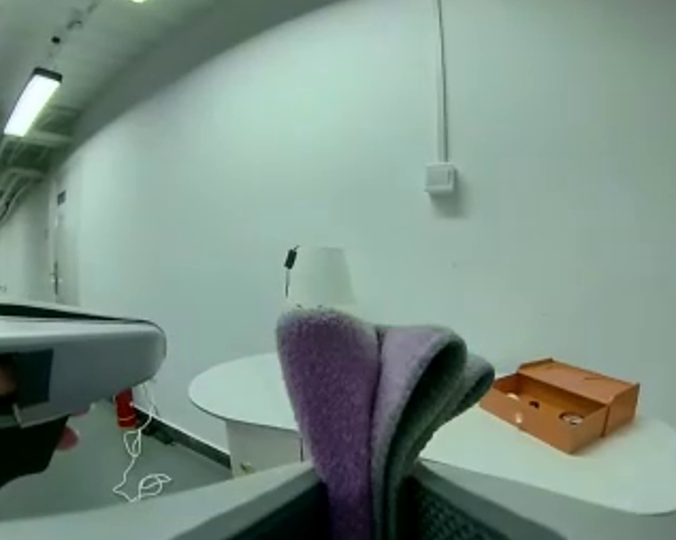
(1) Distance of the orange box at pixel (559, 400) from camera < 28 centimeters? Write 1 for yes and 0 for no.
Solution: 0
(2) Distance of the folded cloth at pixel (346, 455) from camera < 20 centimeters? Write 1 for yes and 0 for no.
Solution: 1
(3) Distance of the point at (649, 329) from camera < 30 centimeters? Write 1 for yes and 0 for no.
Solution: 0
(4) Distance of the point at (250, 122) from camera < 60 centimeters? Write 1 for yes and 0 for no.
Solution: 0
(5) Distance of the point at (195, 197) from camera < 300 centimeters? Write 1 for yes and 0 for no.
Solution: 1
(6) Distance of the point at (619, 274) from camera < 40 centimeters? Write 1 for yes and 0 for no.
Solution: 0
